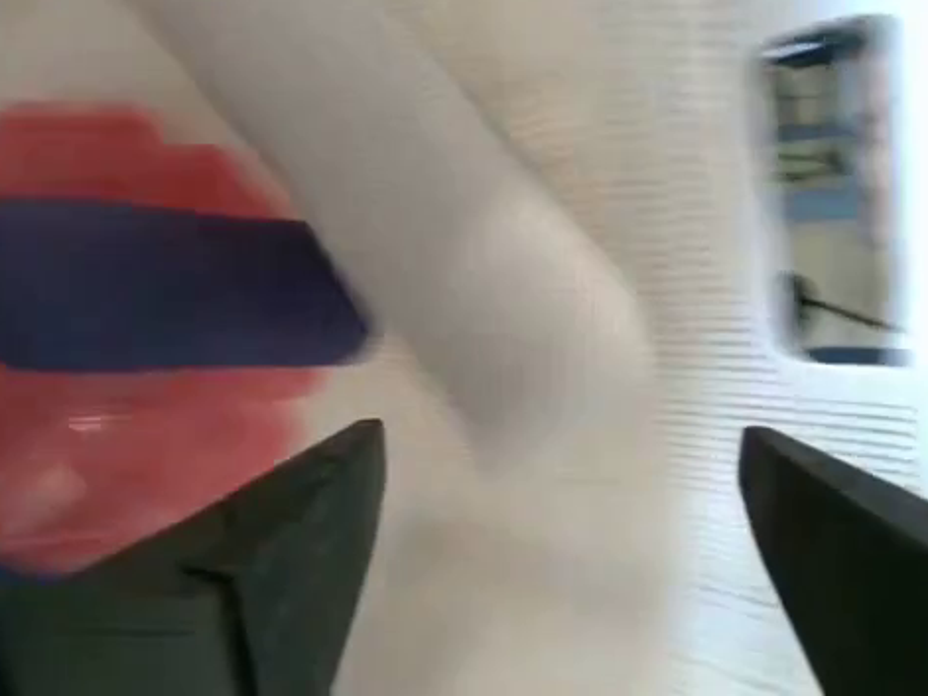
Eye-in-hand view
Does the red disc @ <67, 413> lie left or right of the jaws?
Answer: left
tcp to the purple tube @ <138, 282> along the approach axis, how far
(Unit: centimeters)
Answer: around 4.2cm
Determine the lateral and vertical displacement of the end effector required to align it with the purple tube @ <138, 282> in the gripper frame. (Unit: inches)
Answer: 3.7in to the left, 0.8in up
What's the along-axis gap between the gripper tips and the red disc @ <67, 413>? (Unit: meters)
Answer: around 0.041m
